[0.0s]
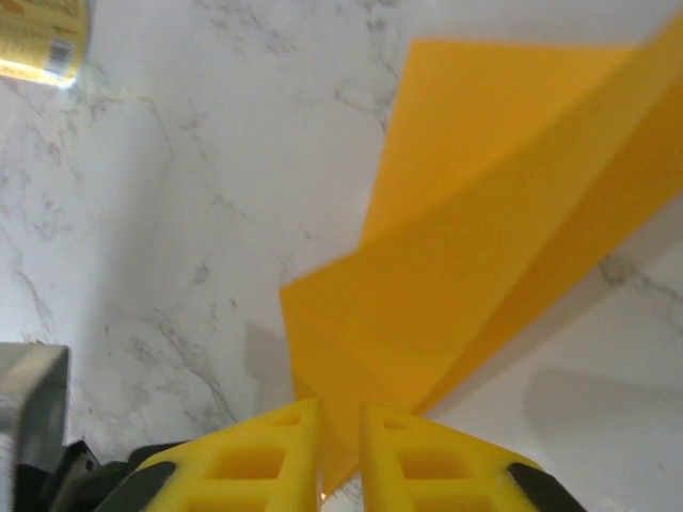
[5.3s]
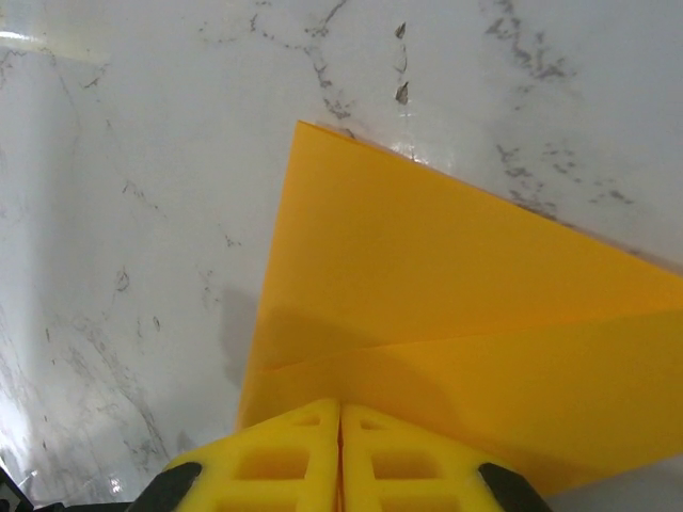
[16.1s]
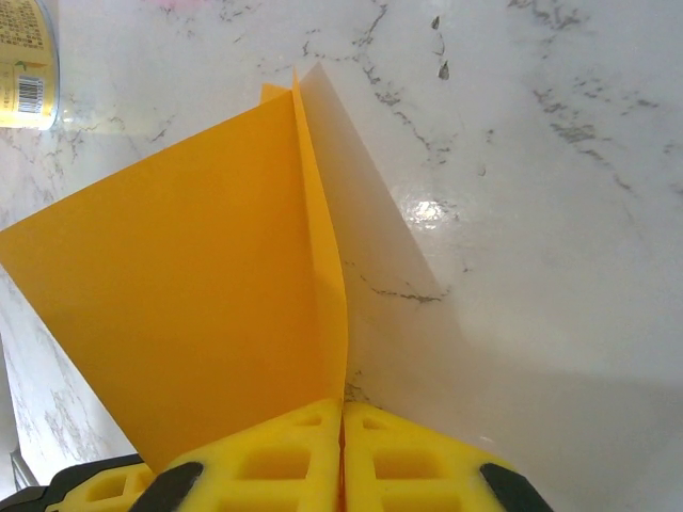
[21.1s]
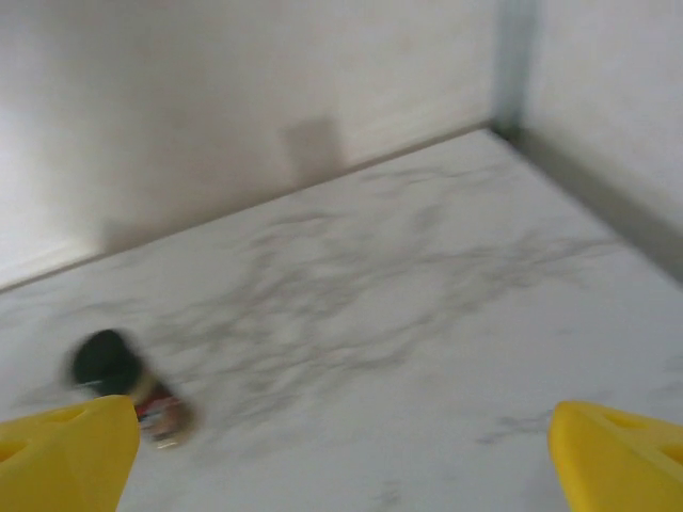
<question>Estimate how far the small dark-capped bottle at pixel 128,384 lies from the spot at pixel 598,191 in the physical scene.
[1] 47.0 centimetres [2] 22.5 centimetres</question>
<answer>[1]</answer>
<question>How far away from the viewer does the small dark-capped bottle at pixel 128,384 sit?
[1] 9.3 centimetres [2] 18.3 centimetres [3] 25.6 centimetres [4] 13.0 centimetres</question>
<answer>[3]</answer>
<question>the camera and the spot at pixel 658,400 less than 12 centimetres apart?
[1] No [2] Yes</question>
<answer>[1]</answer>
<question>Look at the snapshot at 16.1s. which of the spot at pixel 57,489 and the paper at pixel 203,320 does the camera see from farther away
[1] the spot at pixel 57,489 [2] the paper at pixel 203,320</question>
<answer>[1]</answer>
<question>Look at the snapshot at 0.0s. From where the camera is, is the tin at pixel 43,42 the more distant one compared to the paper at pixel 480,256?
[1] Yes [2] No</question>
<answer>[1]</answer>
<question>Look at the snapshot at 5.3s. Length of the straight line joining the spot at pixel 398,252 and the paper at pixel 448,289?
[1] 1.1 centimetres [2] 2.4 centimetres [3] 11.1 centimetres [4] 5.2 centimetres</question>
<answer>[1]</answer>
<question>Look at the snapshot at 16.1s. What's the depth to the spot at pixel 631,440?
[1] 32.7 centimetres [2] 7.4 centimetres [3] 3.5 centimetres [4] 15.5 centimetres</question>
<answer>[2]</answer>
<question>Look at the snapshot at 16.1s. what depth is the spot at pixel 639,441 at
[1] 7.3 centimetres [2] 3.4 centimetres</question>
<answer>[1]</answer>
